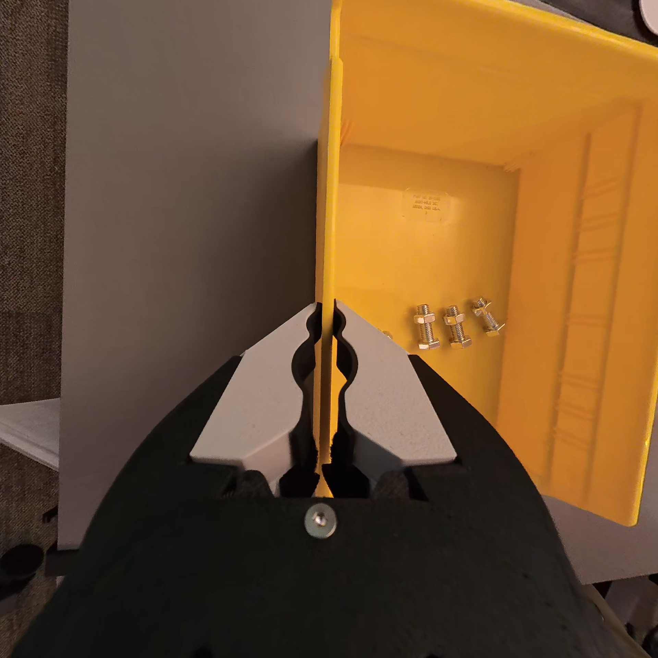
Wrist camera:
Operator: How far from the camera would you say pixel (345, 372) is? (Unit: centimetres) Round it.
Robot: 11
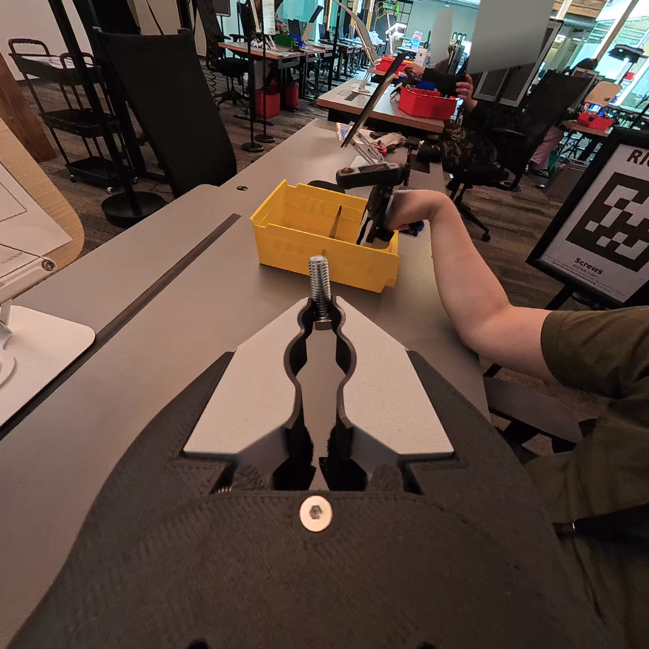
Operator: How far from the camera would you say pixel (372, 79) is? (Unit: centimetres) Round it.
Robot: 237
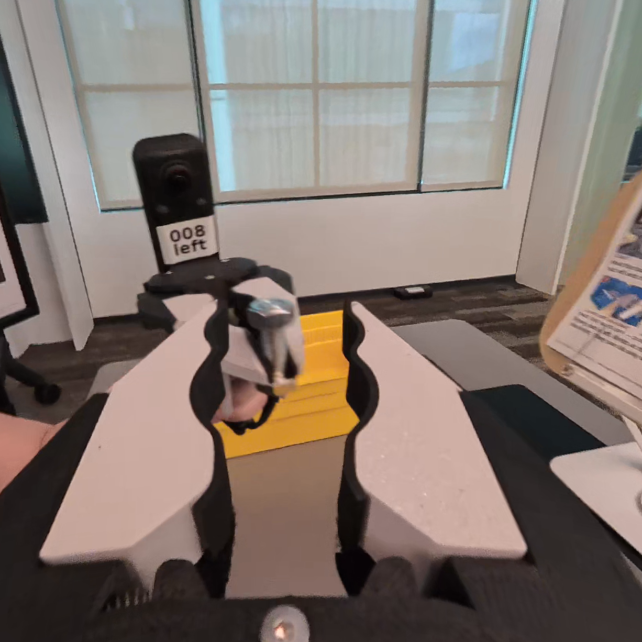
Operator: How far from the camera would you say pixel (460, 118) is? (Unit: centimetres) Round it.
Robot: 318
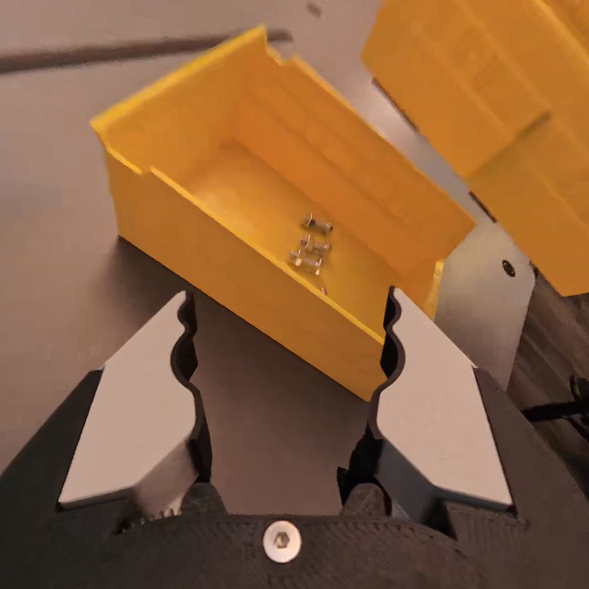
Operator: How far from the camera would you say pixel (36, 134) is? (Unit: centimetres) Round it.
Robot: 27
